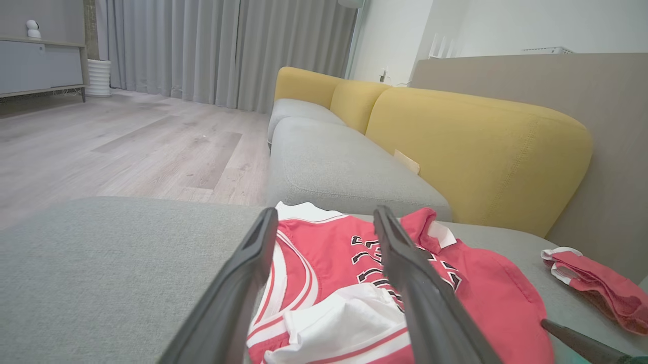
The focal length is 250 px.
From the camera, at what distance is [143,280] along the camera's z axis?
0.818ft

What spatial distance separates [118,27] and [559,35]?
162.00 inches

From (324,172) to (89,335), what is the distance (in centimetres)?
59.6

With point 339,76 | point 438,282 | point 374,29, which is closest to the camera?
point 438,282

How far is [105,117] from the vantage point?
1.907 meters

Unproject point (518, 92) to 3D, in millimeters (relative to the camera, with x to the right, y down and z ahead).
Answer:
(790, -410, 974)

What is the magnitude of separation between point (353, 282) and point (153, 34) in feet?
12.874

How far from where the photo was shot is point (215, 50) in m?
3.096

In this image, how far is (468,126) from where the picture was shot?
82.3 centimetres

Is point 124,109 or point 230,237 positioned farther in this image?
point 124,109

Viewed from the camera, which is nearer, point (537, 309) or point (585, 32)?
point (537, 309)

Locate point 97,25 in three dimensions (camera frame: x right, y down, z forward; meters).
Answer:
(-2.503, -1.867, 2.559)

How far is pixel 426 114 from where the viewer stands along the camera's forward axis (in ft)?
3.479

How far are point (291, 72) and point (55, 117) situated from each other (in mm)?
2010

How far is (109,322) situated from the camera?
204 millimetres

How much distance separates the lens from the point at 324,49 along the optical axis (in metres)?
3.322

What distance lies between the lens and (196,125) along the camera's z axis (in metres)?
2.229
